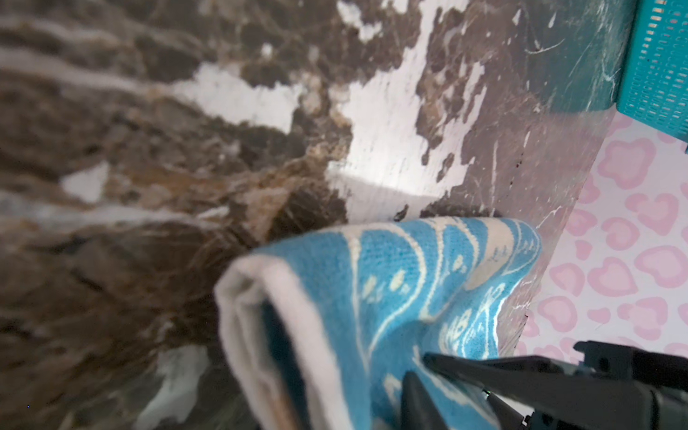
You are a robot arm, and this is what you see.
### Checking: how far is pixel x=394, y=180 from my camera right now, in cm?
11.6 cm

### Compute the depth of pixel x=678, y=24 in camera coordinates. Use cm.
30.4 cm

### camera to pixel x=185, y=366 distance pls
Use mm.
79 mm

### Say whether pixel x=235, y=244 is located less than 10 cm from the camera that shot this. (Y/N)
Y

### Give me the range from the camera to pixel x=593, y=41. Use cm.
25.1 cm

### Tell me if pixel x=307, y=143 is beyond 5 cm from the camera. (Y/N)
Y

